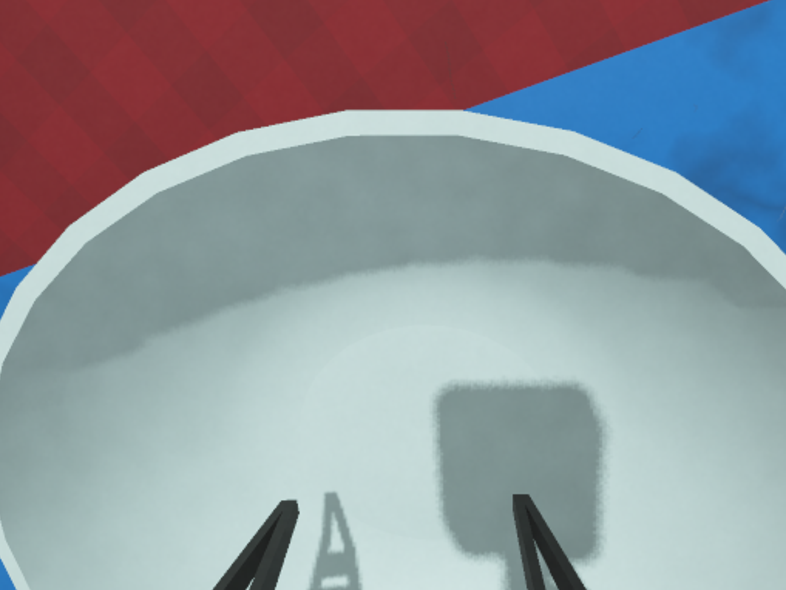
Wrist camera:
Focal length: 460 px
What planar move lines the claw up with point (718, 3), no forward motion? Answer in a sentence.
Slide 3 in to the right and 4 in up.

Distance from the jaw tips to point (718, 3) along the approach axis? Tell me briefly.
1 in from the fingertips.

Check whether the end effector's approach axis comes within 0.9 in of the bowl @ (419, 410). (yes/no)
yes

